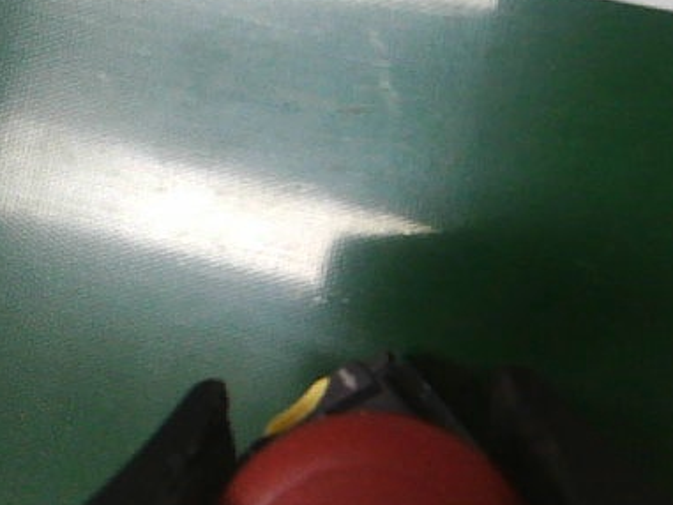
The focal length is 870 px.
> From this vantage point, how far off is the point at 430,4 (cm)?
Looks like 16.6 cm.
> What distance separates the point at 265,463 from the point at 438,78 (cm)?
It comes to 9.4 cm.
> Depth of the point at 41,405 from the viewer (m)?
Close to 0.172 m.
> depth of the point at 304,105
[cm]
About 16.8 cm from the camera.
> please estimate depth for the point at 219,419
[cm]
The camera is 10.3 cm from the point at 219,419.
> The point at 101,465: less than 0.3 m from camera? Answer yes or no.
Yes
